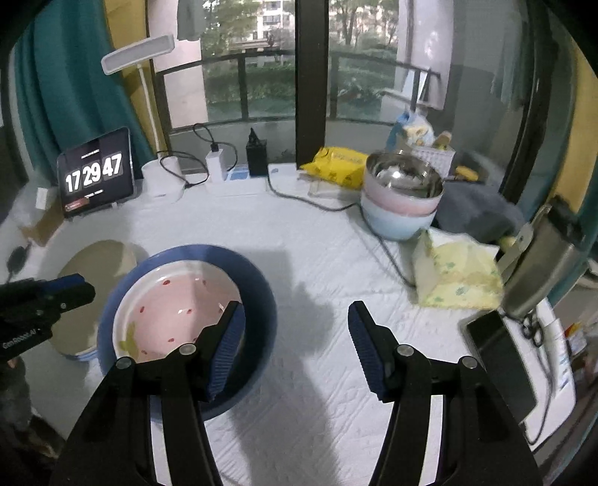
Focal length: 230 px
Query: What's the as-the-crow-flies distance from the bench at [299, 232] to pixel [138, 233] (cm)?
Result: 29.9
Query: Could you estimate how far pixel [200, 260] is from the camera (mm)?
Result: 212
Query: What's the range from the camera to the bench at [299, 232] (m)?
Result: 0.354
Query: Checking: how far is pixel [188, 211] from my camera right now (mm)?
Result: 403
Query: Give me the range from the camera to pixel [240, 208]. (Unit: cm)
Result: 40.4
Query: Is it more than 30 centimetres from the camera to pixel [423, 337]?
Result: No
